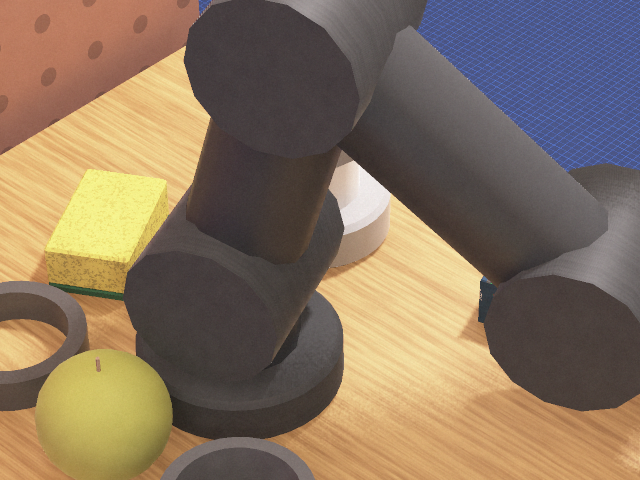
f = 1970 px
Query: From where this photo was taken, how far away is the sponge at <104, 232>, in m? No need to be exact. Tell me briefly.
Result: Around 1.3 meters.
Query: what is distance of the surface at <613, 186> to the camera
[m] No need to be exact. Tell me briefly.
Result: About 1.2 meters from the camera.
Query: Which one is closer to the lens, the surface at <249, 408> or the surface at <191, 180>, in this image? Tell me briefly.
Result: Closer: the surface at <249, 408>
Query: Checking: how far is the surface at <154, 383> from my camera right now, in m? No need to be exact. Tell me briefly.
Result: It's about 1.2 meters away.
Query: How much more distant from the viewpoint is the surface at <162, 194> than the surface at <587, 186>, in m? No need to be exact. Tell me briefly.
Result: The gap is 0.2 meters.
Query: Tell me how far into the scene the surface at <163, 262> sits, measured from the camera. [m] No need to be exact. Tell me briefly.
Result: 1.2 meters or so.
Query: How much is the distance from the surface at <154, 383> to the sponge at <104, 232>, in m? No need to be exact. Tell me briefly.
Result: About 0.2 meters.
